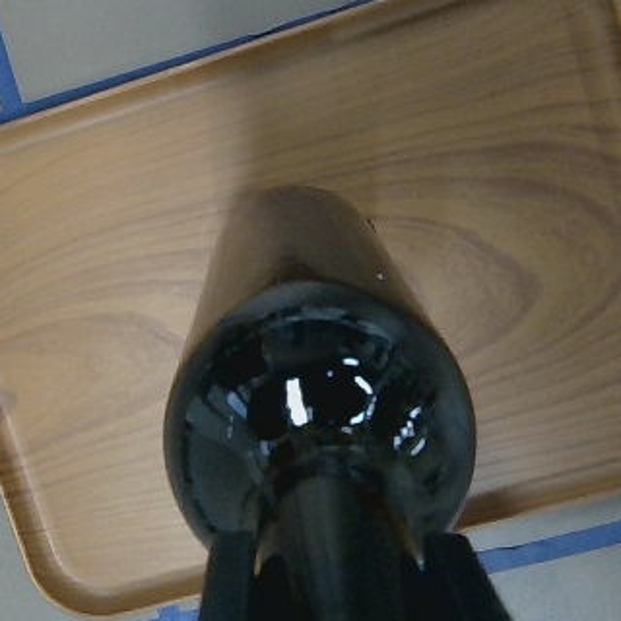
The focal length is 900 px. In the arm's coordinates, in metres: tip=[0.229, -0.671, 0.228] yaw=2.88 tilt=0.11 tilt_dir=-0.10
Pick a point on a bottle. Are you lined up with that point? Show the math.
Bottle: at (323, 412)
Spot straight below the gripper: (355, 334)
Error right in the picture ~ -0.005 m
Error up in the picture ~ 0.023 m (as if seen from straight overhead; perspective puts the point's pixel below the landing spot)
Picture right, in the arm's axes = (cos(yaw), sin(yaw)) = (cos(2.88), sin(2.88)) = (-0.966, 0.259)
Picture up, in the arm's axes = (-sin(yaw), cos(yaw)) = (-0.259, -0.966)
Move = error right * picture right + error up * picture up = -0.005 * (-0.966, 0.259) + 0.023 * (-0.259, -0.966) = (-0.001, -0.024) m
Goal = tip + move = (0.229, -0.671) + (-0.001, -0.024) = (0.228, -0.695) m
Length of the move = sqrt((-0.001)**2 + (-0.024)**2) = 0.024 m
Lined up (within 0.02 m)? 0.024 >= 0.02, so no
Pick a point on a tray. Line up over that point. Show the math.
Tray: at (495, 187)
Spot straight below the gripper: (355, 334)
Error right in the picture ~ 0.057 m
Error up in the picture ~ 0.064 m
Picture right, in the arm's axes = (cos(yaw), sin(yaw)) = (cos(2.88), sin(2.88)) = (-0.966, 0.259)
Picture up, in the arm's axes = (-sin(yaw), cos(yaw)) = (-0.259, -0.966)
Move = error right * picture right + error up * picture up = 0.057 * (-0.966, 0.259) + 0.064 * (-0.259, -0.966) = (-0.072, -0.047) m
Goal = tip + move = (0.229, -0.671) + (-0.072, -0.047) = (0.157, -0.718) m
Length of the move = sqrt((-0.072)**2 + (-0.047)**2) = 0.086 m
Lined up to begin with (within 0.02 m)? 0.086 >= 0.02, so no
